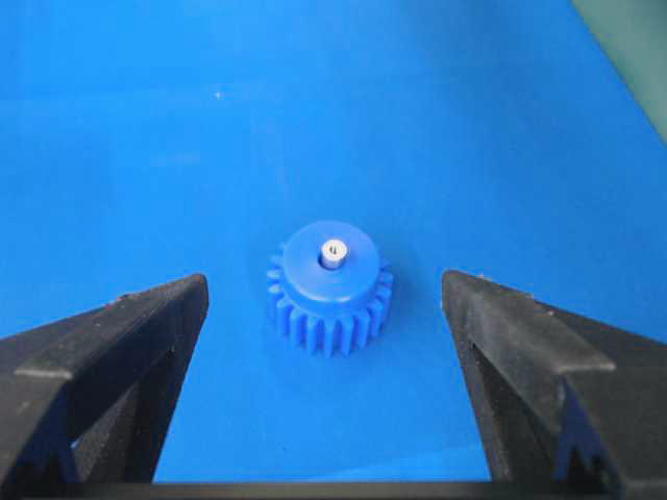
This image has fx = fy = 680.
Question: how far away is the surface at (84, 205) from the camera in this shot
A rough figure will do. Write numbers in words.
Answer: Four hundred millimetres

Question: Which is nearest the camera out of the surface at (100, 471) and the surface at (238, 410)?
Answer: The surface at (100, 471)

Question: How far is the surface at (649, 449) from where the picture was taken? A rough figure will do. Write numbers in words.
Answer: Seventy-eight millimetres

Question: is the surface at (403, 243) nearer to camera compared to the surface at (173, 288)
Answer: No

Question: What's the distance between the surface at (338, 130) and the surface at (100, 471)? A rough figure will do. Write numbers in words.
Answer: Three hundred fifty-five millimetres

